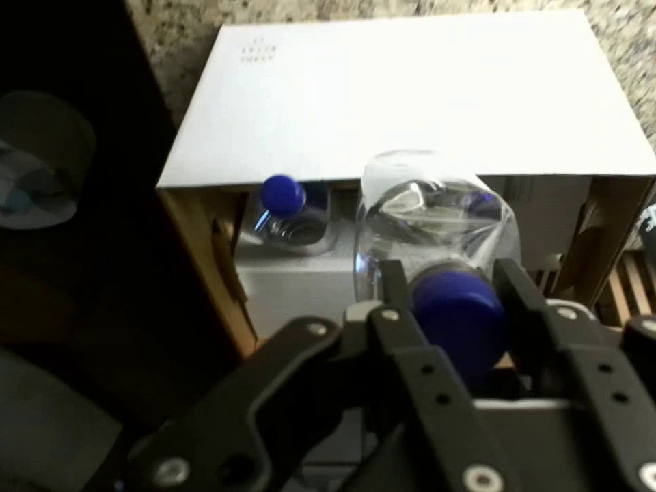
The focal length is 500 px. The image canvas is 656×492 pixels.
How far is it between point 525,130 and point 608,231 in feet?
0.444

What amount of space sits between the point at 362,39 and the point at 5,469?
2640mm

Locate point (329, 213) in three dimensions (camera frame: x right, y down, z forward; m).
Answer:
(0.002, -0.028, 0.431)

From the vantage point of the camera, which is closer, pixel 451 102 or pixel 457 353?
pixel 457 353

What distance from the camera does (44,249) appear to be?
1875 mm

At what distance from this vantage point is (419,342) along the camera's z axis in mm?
112

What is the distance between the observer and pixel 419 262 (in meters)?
0.179

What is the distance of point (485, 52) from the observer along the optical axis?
0.476 meters

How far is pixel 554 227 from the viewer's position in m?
0.470

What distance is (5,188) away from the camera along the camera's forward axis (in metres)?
1.810

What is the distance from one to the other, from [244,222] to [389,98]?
8.94 inches

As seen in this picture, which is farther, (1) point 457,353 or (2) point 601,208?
(2) point 601,208

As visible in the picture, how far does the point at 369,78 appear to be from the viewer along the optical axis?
1.521ft

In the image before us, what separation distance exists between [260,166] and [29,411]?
2.356m

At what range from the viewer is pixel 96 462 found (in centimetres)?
282.0

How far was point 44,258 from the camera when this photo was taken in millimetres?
1850

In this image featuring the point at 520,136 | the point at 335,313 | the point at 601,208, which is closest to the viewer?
the point at 520,136

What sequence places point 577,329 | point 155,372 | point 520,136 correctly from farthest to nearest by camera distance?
point 155,372 > point 520,136 > point 577,329

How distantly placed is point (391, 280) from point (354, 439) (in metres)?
3.622

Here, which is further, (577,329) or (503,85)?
(503,85)

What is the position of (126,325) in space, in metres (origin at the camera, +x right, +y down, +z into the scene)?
(-0.771, 0.306, 1.982)

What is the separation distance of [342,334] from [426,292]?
0.128 feet

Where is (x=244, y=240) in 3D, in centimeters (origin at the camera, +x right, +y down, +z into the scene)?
(-9.1, -0.6, 56.2)
